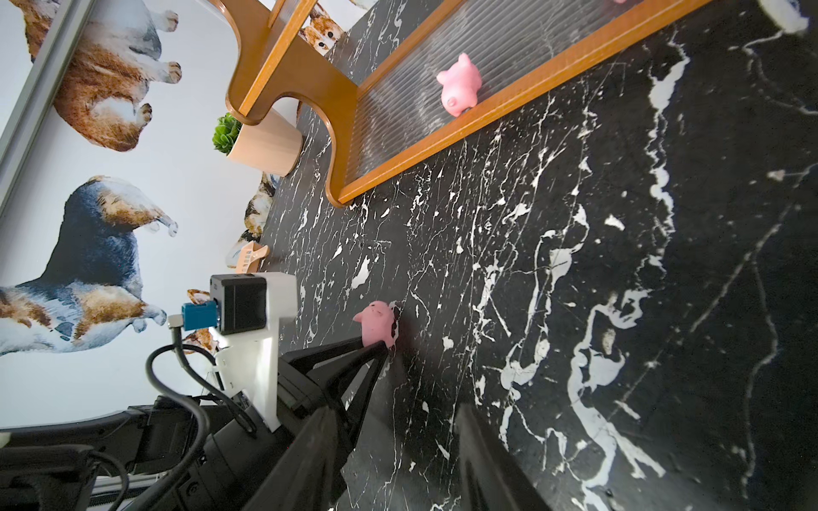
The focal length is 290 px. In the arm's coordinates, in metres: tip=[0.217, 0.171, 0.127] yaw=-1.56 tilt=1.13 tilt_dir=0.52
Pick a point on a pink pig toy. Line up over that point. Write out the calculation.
Pink pig toy: pixel (461, 80)
Going straight down, the gripper lands at: (544, 416)
Error right in the image ≈ 0.001 m
Error up in the image ≈ 0.235 m
Image right, in the arm's axes = (cos(yaw), sin(yaw)) = (cos(-1.56), sin(-1.56)) = (0.011, -1.000)
Image up, in the arm's axes = (-sin(yaw), cos(yaw)) = (1.000, 0.011)
Move = error right × image right + error up × image up = 0.001 × (0.011, -1.000) + 0.235 × (1.000, 0.011) = (0.235, 0.002) m
Target = tip + move = (0.217, 0.171) + (0.235, 0.002) = (0.452, 0.173) m
Length of the move = √(0.235² + 0.002²) = 0.235 m
Lined up before moving (within 0.02 m)? 0.235 ≥ 0.02, so no
